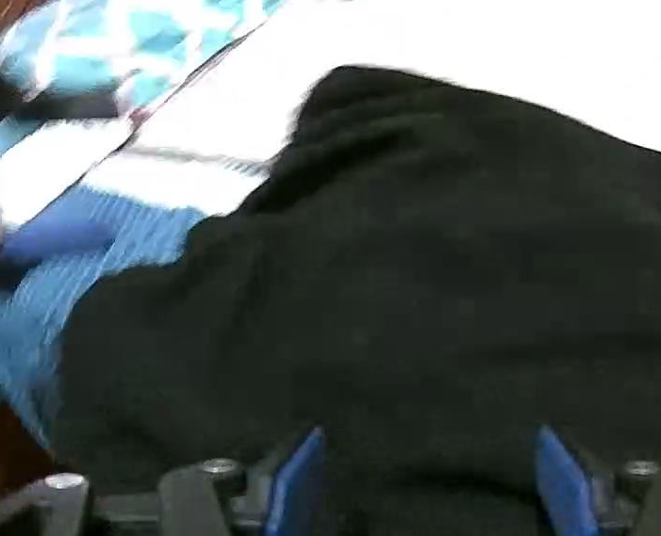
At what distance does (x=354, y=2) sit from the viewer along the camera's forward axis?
2.262 ft

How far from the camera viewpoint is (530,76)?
1.273ft

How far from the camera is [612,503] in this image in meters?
0.086

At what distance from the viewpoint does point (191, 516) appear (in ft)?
0.265

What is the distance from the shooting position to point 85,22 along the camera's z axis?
745 mm

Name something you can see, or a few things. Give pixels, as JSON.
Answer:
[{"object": "black pants", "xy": [633, 306]}]

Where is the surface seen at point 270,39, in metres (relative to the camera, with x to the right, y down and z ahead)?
(-0.067, -0.240, 0.712)

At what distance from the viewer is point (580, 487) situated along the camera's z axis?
0.093 m

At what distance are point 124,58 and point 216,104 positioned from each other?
6.50 inches

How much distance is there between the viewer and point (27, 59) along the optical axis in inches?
28.70

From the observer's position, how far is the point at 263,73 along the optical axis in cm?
62.7

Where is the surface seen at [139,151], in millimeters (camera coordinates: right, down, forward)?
(-178, -106, 624)
